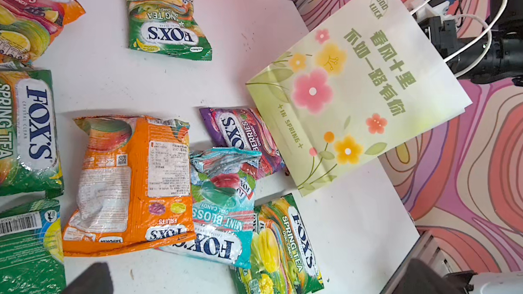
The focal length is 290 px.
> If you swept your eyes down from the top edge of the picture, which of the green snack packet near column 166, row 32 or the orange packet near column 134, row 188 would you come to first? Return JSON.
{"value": "the green snack packet"}
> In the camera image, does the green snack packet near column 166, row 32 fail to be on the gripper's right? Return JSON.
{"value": "yes"}
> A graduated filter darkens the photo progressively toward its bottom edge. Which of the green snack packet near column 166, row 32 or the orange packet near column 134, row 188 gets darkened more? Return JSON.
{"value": "the orange packet"}
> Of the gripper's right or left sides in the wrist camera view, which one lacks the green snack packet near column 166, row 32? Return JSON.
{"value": "right"}
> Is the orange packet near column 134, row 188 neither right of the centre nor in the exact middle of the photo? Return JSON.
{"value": "yes"}
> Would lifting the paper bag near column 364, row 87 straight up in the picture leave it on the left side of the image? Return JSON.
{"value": "no"}
